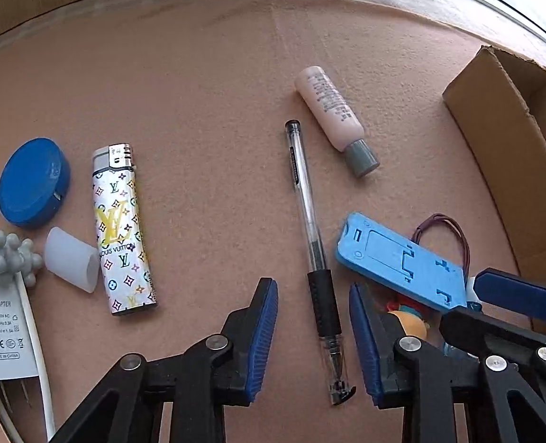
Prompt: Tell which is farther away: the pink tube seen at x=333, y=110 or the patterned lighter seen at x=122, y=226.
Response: pink tube

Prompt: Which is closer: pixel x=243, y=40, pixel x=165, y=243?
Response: pixel x=165, y=243

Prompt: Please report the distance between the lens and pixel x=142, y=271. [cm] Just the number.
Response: 11.6

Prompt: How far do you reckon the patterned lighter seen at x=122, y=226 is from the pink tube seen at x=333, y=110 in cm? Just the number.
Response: 12.2

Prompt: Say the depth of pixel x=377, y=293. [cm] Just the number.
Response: 13.9

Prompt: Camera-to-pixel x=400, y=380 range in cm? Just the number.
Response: 6.5

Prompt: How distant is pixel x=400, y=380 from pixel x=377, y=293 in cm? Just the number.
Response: 7.7

